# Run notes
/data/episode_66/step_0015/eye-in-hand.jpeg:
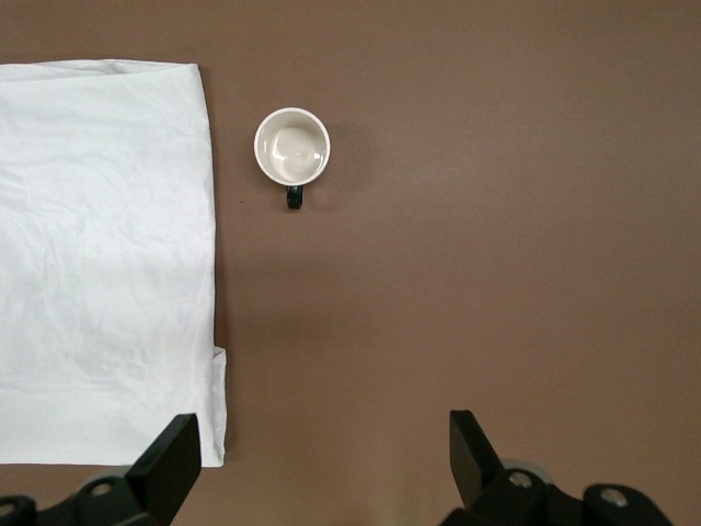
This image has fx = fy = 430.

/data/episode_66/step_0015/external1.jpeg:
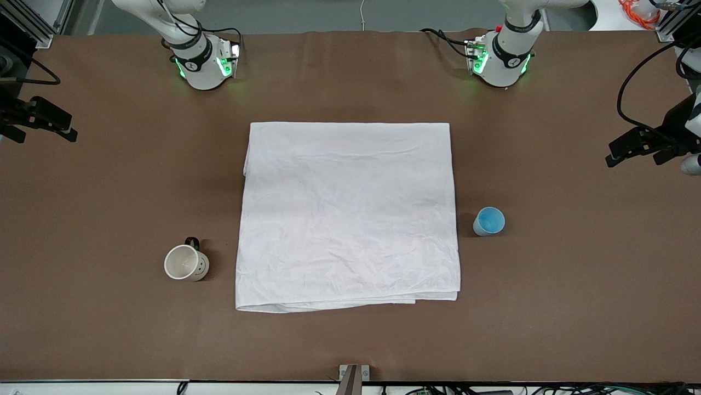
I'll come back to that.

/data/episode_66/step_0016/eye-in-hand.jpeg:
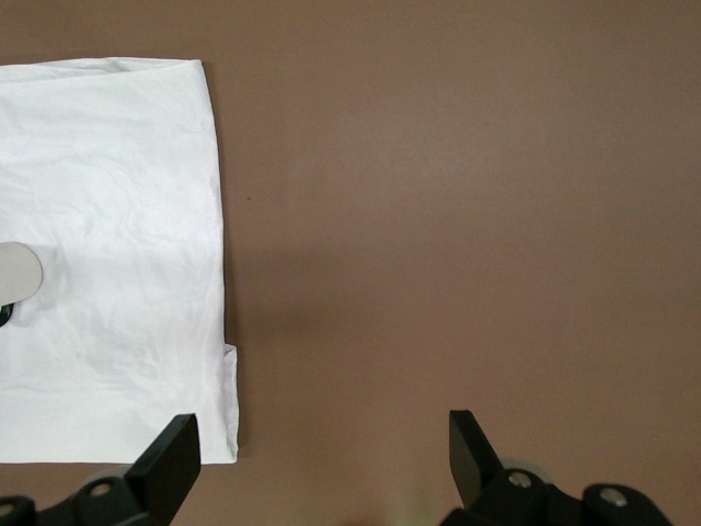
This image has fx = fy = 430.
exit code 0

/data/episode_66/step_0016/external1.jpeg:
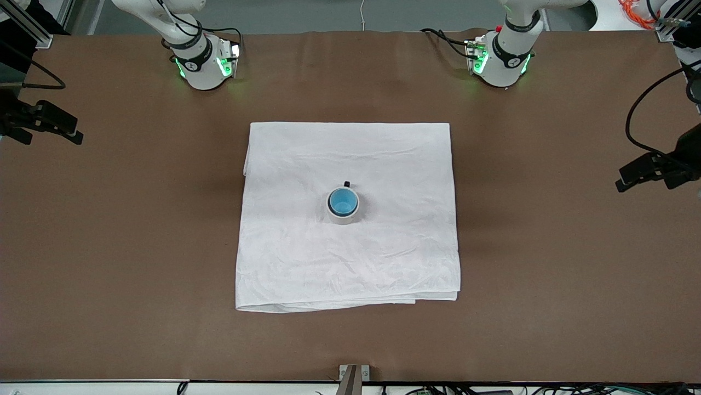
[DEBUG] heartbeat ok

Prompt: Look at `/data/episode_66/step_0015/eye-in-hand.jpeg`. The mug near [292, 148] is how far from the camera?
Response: 606 millimeters from the camera.

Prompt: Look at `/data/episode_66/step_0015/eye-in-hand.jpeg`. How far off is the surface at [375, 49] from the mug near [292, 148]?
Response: About 180 millimeters, straight-line.

